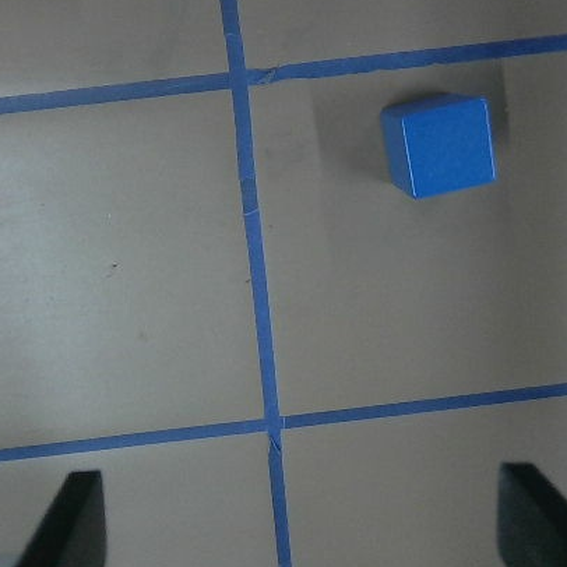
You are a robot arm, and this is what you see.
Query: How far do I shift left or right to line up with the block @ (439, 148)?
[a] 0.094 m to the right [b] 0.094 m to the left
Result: [a]
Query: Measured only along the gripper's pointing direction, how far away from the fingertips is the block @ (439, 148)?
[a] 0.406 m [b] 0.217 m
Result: [b]
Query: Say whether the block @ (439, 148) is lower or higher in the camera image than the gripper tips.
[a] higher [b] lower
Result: [a]
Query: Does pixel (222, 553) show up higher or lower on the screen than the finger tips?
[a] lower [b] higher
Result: [a]
